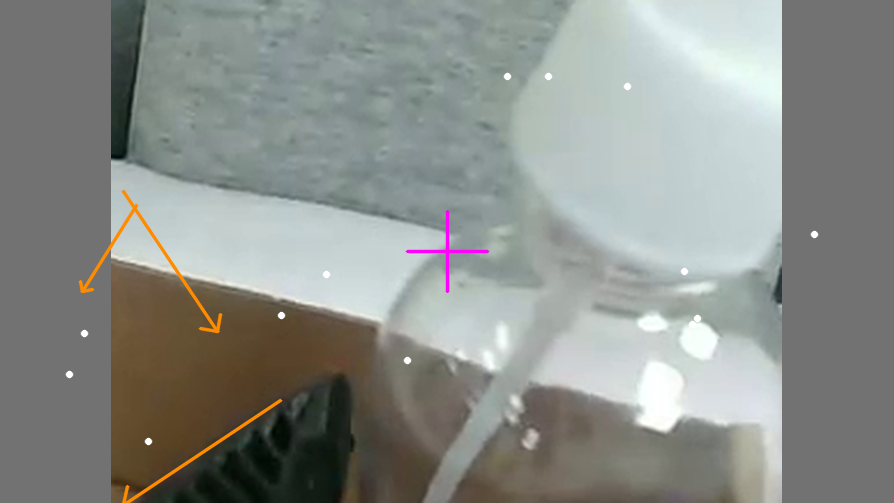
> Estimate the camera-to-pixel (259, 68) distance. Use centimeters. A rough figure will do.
Approximately 27 cm
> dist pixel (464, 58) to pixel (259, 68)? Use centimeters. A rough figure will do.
Approximately 5 cm
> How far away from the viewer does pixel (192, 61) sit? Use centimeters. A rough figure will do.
Approximately 27 cm
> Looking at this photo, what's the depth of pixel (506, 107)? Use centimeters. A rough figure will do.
Approximately 26 cm
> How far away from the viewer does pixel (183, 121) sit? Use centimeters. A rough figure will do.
Approximately 28 cm
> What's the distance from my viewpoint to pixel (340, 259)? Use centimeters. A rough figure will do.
Approximately 27 cm
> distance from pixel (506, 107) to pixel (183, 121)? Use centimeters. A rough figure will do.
Approximately 9 cm
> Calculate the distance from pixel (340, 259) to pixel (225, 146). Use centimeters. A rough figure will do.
Approximately 5 cm
